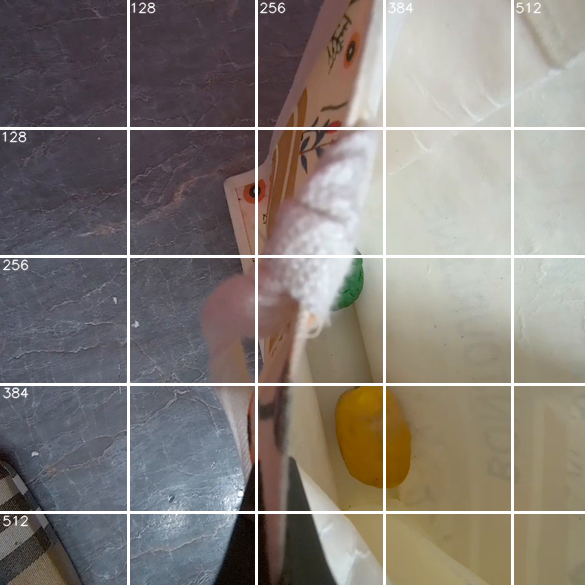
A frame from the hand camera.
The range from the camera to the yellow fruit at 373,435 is 278 millimetres.
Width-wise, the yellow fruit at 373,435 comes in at 63 millimetres.
